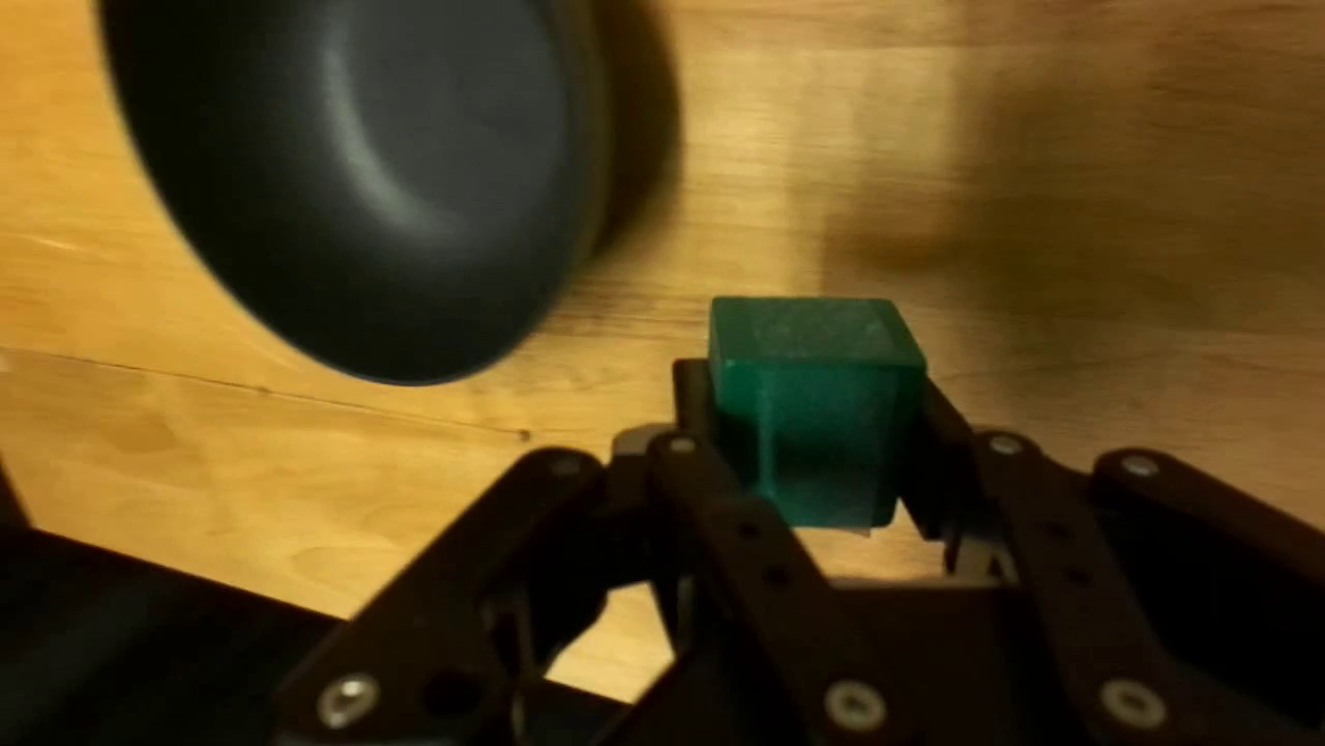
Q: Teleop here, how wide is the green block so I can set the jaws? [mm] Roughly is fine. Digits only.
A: 38
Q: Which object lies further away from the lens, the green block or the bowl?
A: bowl
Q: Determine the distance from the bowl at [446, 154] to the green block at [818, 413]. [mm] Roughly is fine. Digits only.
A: 216
